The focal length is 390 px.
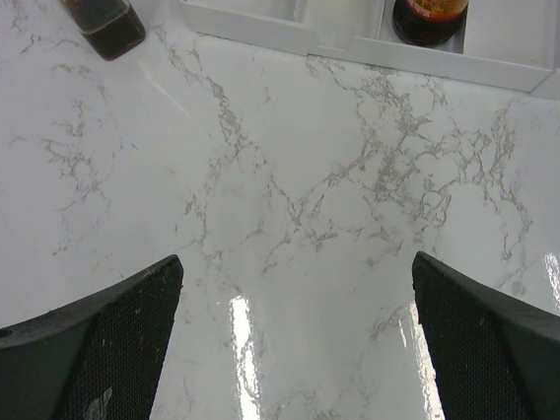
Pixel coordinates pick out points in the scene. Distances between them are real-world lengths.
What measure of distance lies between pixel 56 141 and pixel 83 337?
0.359 metres

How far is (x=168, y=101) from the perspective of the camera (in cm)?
38.9

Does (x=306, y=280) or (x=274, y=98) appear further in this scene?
(x=274, y=98)

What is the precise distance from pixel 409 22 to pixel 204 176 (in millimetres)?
241

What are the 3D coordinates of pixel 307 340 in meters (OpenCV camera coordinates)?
(0.024, 0.113, 0.332)

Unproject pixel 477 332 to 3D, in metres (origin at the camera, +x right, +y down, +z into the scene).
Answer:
(0.048, 0.030, 0.090)

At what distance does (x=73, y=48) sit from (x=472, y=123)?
0.411 meters

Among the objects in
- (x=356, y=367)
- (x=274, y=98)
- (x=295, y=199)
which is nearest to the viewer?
(x=356, y=367)

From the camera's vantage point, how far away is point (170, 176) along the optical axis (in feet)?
1.219

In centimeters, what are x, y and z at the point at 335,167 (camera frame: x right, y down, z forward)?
(5.3, -4.0, 36.5)

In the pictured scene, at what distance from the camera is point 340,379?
1.064 ft

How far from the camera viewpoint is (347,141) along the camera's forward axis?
14.56 inches

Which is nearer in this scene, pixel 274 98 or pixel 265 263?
pixel 265 263

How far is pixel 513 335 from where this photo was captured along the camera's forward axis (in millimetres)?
75

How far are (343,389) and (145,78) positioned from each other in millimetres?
350

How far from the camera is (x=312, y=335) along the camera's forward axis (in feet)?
1.093

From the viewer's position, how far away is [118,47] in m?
0.390

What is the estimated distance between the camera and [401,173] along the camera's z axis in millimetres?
360

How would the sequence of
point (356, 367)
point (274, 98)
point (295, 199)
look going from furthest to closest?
point (274, 98) → point (295, 199) → point (356, 367)

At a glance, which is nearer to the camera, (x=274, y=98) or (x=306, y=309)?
(x=306, y=309)

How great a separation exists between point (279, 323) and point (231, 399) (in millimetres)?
74

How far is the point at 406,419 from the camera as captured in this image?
31.4cm
